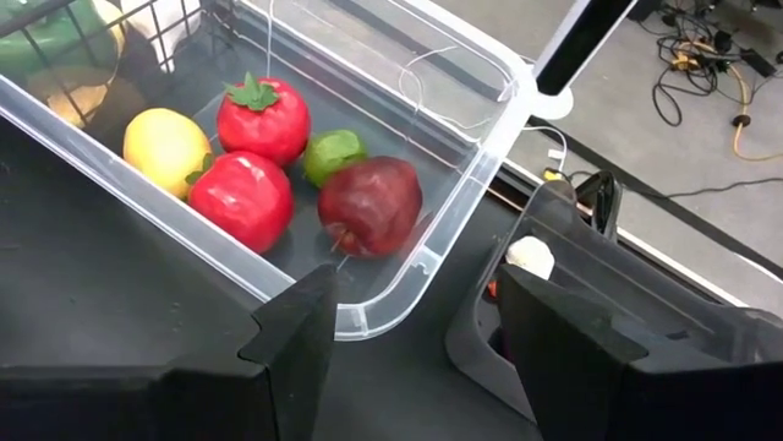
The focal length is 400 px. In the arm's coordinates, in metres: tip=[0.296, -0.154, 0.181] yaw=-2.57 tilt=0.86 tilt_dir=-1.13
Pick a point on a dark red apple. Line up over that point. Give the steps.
Dark red apple: pixel (371, 194)
Going straight down, the gripper lands at: (399, 325)
Error right in the image ≈ -0.005 m
Error up in the image ≈ 0.105 m
Image right, in the arm's axes = (cos(yaw), sin(yaw)) = (cos(-2.57), sin(-2.57)) = (-0.841, -0.541)
Image up, in the arm's axes = (-sin(yaw), cos(yaw)) = (0.541, -0.841)
Move = error right × image right + error up × image up = -0.005 × (-0.841, -0.541) + 0.105 × (0.541, -0.841) = (0.061, -0.086) m
New position = tip + move = (0.296, -0.154) + (0.061, -0.086) = (0.357, -0.240) m
Distance to move = √(0.061² + (-0.086)²) = 0.105 m
Lined up to begin with (within 0.02 m)? 0.105 ≥ 0.02, so no
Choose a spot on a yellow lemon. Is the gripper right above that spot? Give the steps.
Yellow lemon: pixel (166, 147)
Going straight down, the gripper lands at: (399, 325)
Error right in the image ≈ -0.142 m
Error up in the image ≈ 0.131 m
Image right, in the arm's axes = (cos(yaw), sin(yaw)) = (cos(-2.57), sin(-2.57)) = (-0.841, -0.541)
Image up, in the arm's axes = (-sin(yaw), cos(yaw)) = (0.541, -0.841)
Move = error right × image right + error up × image up = -0.142 × (-0.841, -0.541) + 0.131 × (0.541, -0.841) = (0.190, -0.033) m
New position = tip + move = (0.296, -0.154) + (0.190, -0.033) = (0.486, -0.187) m
Distance to move = √(0.190² + (-0.033)²) = 0.193 m
Lined up (within 0.02 m)? 0.193 ≥ 0.02, so no
